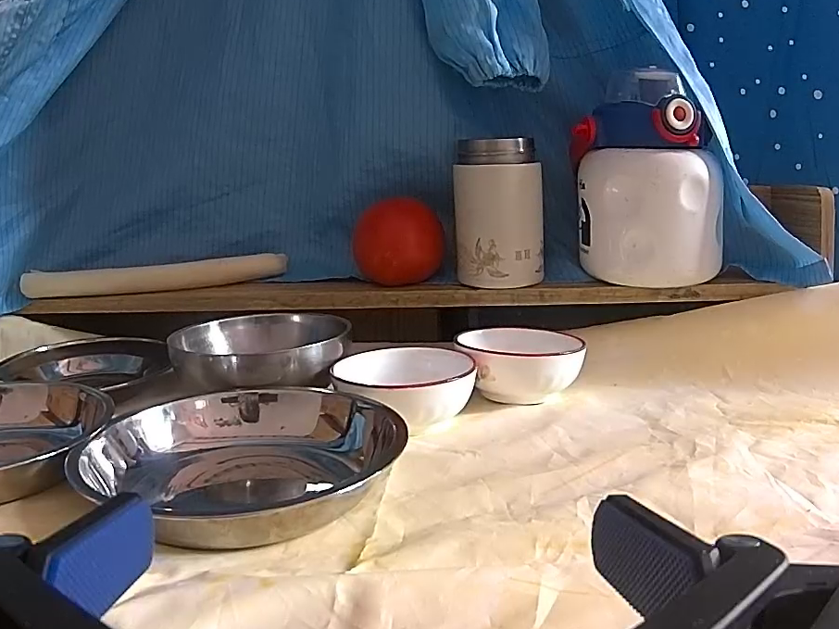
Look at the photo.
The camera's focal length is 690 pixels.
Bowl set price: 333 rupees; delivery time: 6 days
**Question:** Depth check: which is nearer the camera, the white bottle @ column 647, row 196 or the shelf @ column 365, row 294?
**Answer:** white bottle

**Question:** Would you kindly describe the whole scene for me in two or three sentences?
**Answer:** Several shiny metal dishes and two white bowls with red rims sit on a crumpled, pale yellow covering. Behind them, a wooden ledge holds a pale rod-shaped object, a round red object that looks like a tomato, a cream-coloured flask and a white bottle with a blue and red lid. Blue fabric hangs at the back, and two dark gripper fingers show at the bottom corners.

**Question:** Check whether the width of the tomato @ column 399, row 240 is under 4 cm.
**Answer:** nope

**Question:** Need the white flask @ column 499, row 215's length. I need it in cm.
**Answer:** 11.0

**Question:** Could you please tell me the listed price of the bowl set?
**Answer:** 333 rupees

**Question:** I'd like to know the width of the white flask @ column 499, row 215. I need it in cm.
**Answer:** 6.7

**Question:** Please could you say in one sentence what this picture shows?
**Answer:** It shows a gripper's view of metal dishes and white bowls on a pale yellow covering, with a few items on a wooden ledge in front of blue fabric.

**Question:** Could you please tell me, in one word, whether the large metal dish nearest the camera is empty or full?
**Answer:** Empty

